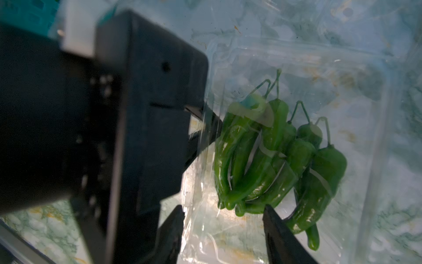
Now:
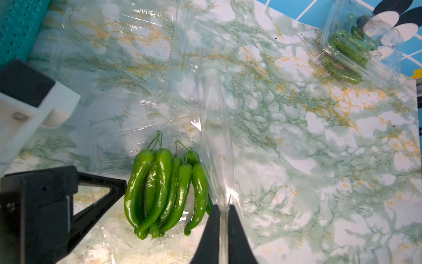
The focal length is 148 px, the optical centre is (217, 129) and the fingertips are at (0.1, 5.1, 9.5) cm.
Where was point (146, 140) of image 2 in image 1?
[254, 76]
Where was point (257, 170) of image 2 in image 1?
[398, 174]
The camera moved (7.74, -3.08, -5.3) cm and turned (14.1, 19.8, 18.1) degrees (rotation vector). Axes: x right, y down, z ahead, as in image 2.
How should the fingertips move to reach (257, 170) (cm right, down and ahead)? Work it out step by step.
In image 1: (398, 174)
Lens distortion: small
Corrected for the turn = (398, 174) rotated by (-14.1, -19.8, -18.1) degrees = (319, 157)
Disparity in x = 319 - 257 = 62 px
Pixels from centre = 319 - 217 = 102 px
Depth = (focal length * move right - pixels from centre * move ahead) / disparity = (148 * 7.74 - 102 * (-5.3)) / 62 = (1145.52 - (-540.6)) / 62 = 1686.12 / 62 = 27.2 cm
Right of the camera: about 7.4 cm
Down from the camera: about 7.0 cm
Offset = (right, down, depth) - fingertips = (7.4, 7.0, 27.2) - (0.1, 5.1, 9.5) = (7.3, 1.9, 17.7) cm
If I closed now, would that point be between the fingertips? no
